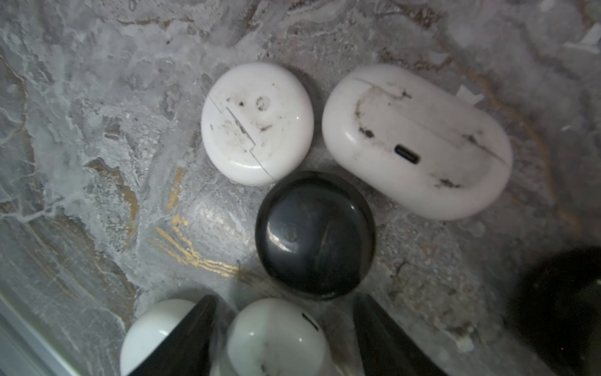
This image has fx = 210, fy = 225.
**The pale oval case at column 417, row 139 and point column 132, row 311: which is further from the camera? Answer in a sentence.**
Between the pale oval case at column 417, row 139 and point column 132, row 311, the object deeper in the scene is point column 132, row 311.

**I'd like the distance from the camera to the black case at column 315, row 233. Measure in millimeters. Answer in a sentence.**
Along the camera's viewing axis, the black case at column 315, row 233 is 80mm out.

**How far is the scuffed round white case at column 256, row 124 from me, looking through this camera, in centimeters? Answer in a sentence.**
In camera coordinates, the scuffed round white case at column 256, row 124 has a depth of 8.4cm.

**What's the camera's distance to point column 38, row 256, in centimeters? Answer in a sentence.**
The z-distance from the camera to point column 38, row 256 is 13.2cm.

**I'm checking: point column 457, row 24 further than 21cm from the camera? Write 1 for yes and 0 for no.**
0

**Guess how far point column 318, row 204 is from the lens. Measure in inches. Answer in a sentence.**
Relative to the camera, point column 318, row 204 sits at a depth of 3.2in.

